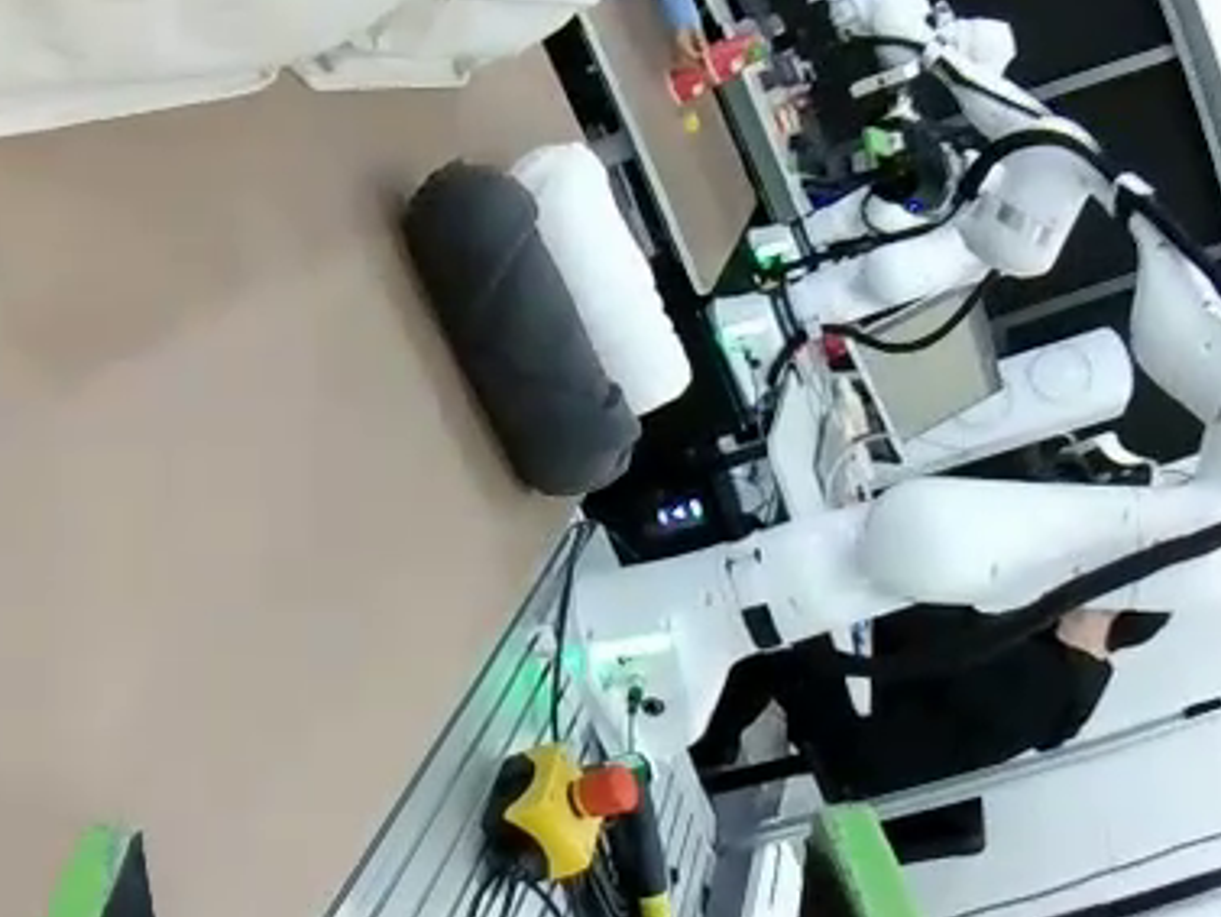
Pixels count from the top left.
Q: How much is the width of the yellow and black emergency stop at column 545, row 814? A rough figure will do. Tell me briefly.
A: Around 9 cm across.
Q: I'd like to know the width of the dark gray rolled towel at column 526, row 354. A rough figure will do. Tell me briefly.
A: Just about 7 cm.
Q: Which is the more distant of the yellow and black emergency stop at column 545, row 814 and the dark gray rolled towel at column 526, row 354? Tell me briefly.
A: The yellow and black emergency stop, it's more distant.
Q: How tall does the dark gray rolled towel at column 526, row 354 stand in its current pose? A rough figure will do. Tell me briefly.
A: I'd say 7 cm.
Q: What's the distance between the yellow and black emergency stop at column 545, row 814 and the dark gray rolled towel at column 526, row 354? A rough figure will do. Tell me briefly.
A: Roughly 35 cm.
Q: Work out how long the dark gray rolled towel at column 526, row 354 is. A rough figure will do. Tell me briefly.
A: It measures roughly 21 cm.
